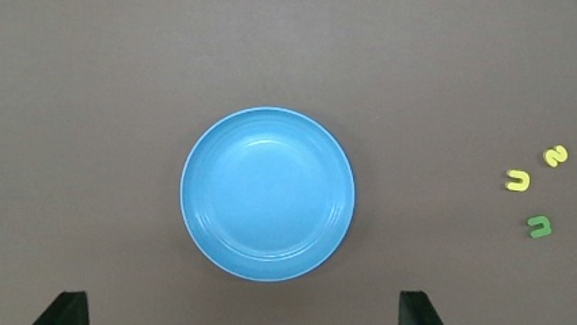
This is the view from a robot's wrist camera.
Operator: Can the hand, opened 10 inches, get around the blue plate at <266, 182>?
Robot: Yes
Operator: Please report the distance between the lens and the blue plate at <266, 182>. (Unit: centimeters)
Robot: 61.1 centimeters
